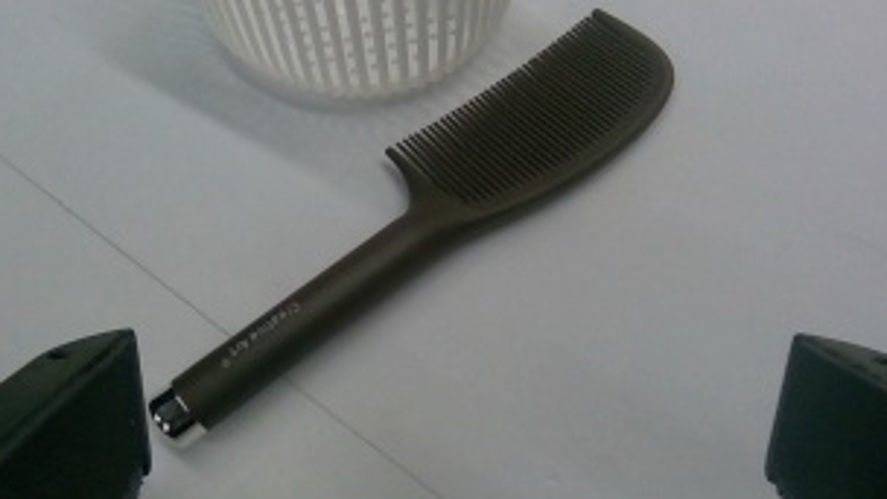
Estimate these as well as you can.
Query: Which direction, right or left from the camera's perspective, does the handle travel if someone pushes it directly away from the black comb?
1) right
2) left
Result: 2) left
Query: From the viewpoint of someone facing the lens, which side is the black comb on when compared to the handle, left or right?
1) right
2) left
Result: 2) left
